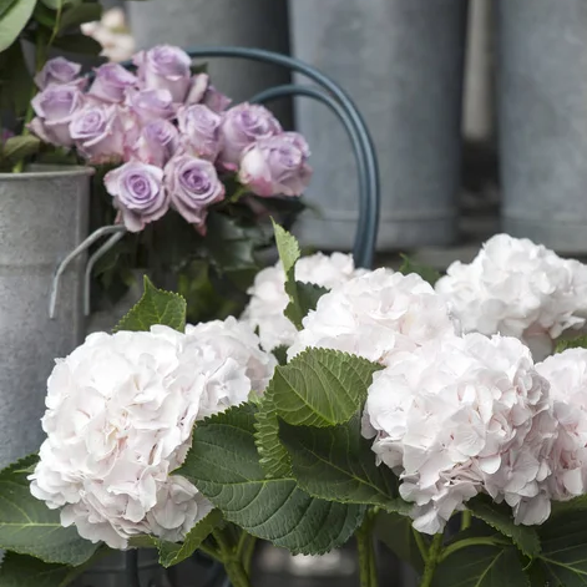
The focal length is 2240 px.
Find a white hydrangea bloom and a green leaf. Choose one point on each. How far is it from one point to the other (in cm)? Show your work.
White hydrangea bloom: at (465, 426), depth ≈ 181.8 cm
Green leaf: at (262, 491), depth ≈ 190.4 cm
Gap in the image plane ≈ 17.9 cm
Depth gap = 190.4 − 181.8 = 8.6 cm
Straight-line distance = √(gap in the image plane² + depth gap²) = √(17.9² + 8.6²) = 19.9 cm
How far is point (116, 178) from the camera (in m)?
2.499
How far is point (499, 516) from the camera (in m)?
1.879
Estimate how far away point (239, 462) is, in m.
1.914
